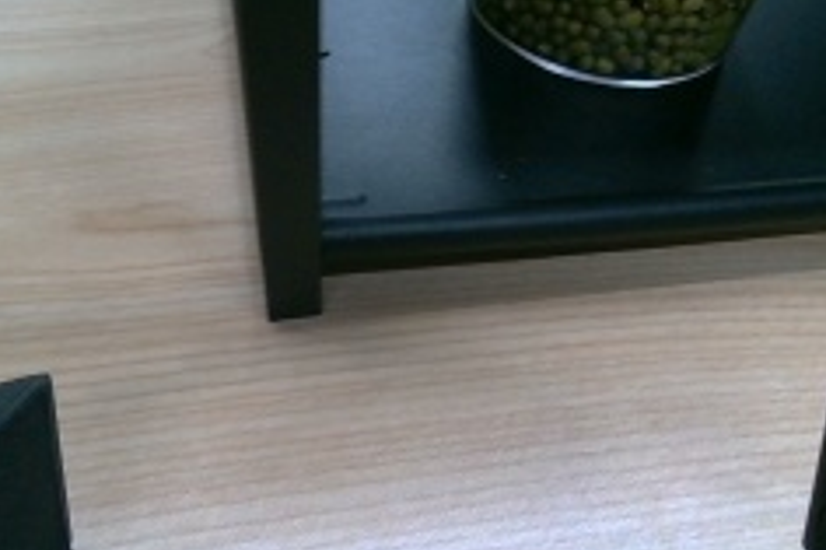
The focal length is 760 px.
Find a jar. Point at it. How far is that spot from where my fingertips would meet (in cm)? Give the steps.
Where the fingertips would meet: pixel (432, 397), depth: about 11.2 cm
Jar: pixel (617, 8), depth: about 15.5 cm
Forward = object depth - fingertip depth = 15.5 - 11.2 = 4.3 cm
Right of the fingertips: about 4.2 cm
Down from the fingertips: about -7.7 cm
Total distance = sqrt(forward^2 + right^2 + down^2) = sqrt(4.3^2 + 4.2^2 + (-7.7)^2) = 9.8 cm
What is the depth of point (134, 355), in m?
0.132
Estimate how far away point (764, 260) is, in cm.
15.3
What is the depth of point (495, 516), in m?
0.117
